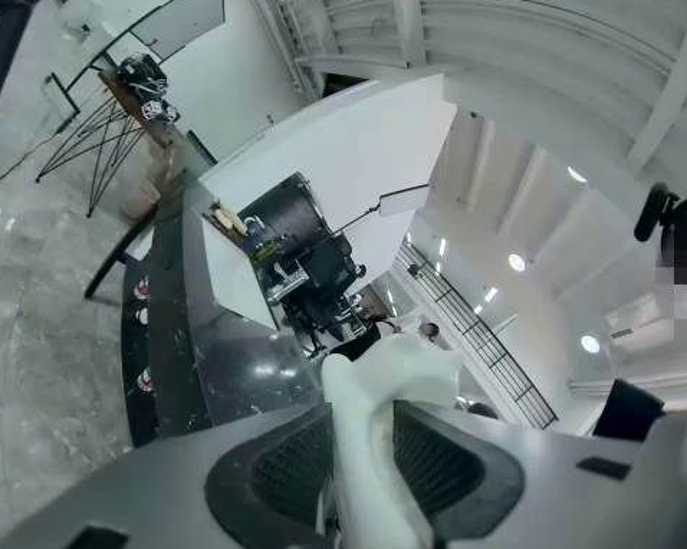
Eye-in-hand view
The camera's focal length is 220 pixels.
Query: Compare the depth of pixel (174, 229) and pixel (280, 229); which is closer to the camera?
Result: pixel (174, 229)
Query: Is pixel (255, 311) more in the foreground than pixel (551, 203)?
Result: yes
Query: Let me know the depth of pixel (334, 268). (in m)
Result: approximately 2.54m
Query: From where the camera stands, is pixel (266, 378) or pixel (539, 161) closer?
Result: pixel (266, 378)
